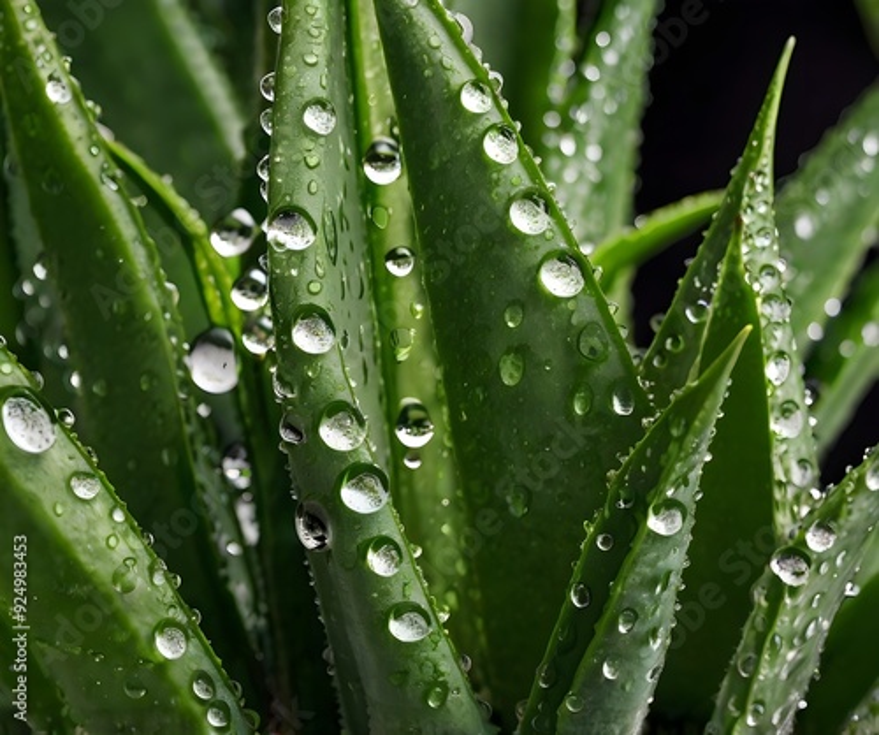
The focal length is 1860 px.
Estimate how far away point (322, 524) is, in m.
0.111
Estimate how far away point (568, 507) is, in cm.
12.2
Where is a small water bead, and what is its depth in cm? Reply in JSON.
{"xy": [213, 361], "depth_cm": 13.1}
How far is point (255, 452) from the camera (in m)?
0.133
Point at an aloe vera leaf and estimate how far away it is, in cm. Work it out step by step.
Position in the image: (653, 234)
Endpoints: (595, 266), (721, 192)
Apparent size = sqrt((721 - 595)**2 + (266 - 192)**2) = 146 px
Physical size ~ 1.2 cm
Distance = focal length * physical size / apparent size = 1860 * 1.2 / 146 = 15.3 cm
